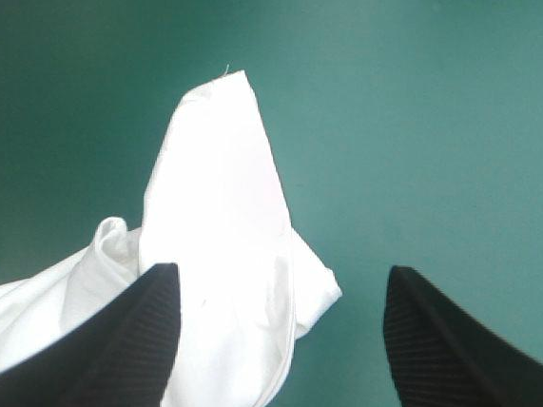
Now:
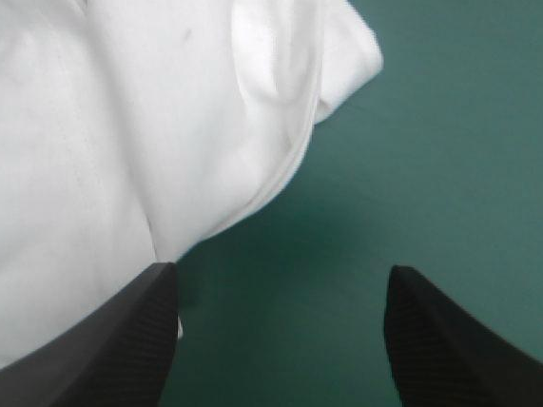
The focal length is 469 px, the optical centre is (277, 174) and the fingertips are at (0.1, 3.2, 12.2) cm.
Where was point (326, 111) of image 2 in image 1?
[303, 330]
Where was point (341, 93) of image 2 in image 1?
[313, 316]
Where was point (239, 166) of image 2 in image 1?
[244, 381]
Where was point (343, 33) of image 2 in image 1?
[311, 275]
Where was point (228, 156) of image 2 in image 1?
[236, 376]
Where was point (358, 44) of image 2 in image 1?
[322, 283]
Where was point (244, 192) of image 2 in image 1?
[250, 399]
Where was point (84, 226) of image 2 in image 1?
out of view
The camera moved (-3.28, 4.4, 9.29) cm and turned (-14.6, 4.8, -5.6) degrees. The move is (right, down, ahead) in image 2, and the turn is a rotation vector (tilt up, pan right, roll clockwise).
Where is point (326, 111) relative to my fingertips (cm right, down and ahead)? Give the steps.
Match in image 1: (303, 330)
Lens distortion: small
Corrected for the turn = (303, 330) rotated by (14.6, -4.8, 5.6) degrees = (254, 205)
Parallax in y = 205 - 111 = 94 px
Pixels from centre = 205 - 174 = 31 px
Depth = (focal length × move down - pixels from centre × move ahead) / parallax = (469 × 4.4 - 31 × 9.29) / 94 = (2063.6 - 287.99) / 94 = 1775.61 / 94 = 18.9 cm
Right of the camera = (x - centre x) × depth / focal length = (326 - 277) × 18.9 / 469 = 2.0 cm
Down from the camera = (y - centre y) × depth / focal length = (111 - 174) × 18.9 / 469 = -2.5 cm
From the fingertips = (right, down, depth) - fingertips = (2.0, -2.5, 18.9) - (0.1, 3.2, 12.2) = (1.9, -5.7, 6.7) cm
Would the fingertips close on that exact spot? no
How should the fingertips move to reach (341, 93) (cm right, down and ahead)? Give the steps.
Match in image 1: (313, 316)
Lens distortion: small
Corrected for the turn = (313, 316) rotated by (14.6, -4.8, 5.6) degrees = (265, 193)
Parallax in y = 193 - 93 = 100 px
Pixels from centre = 193 - 174 = 19 px
Depth = (focal length × move down - pixels from centre × move ahead) / parallax = (469 × 4.4 - 19 × 9.29) / 100 = (2063.6 - 176.51) / 100 = 1887.09 / 100 = 18.9 cm
Right of the camera = (x - centre x) × depth / focal length = (341 - 277) × 18.9 / 469 = 2.6 cm
Down from the camera = (y - centre y) × depth / focal length = (93 - 174) × 18.9 / 469 = -3.3 cm
From the fingertips = (right, down, depth) - fingertips = (2.6, -3.3, 18.9) - (0.1, 3.2, 12.2) = (2.5, -6.5, 6.7) cm
Would the fingertips close on that exact spot? no
